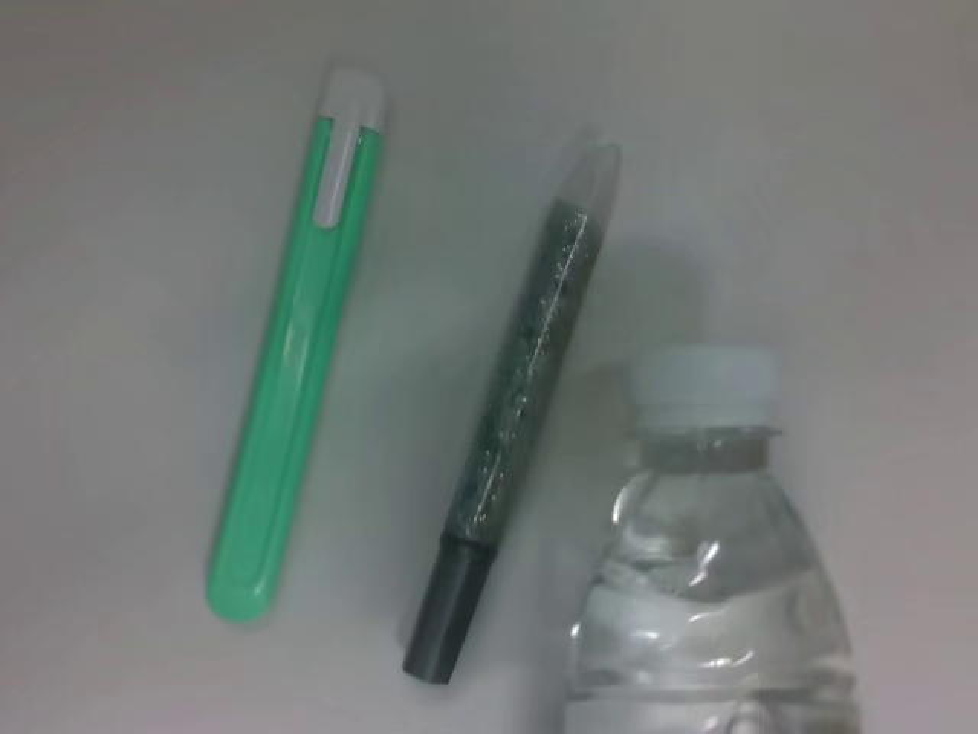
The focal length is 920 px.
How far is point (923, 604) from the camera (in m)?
0.231
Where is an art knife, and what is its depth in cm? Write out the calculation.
Position in the image: (289, 369)
Endpoints: (233, 619), (363, 73)
Size in the image = sqrt((363 - 233)^2 + (619 - 73)^2) = 561 px
Physical size ≈ 13.2 cm
Depth = focal length * physical size / size in the image = 920 * 13.2 / 561 = 21.6 cm
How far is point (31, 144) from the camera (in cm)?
21.9
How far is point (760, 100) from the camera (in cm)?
23.3
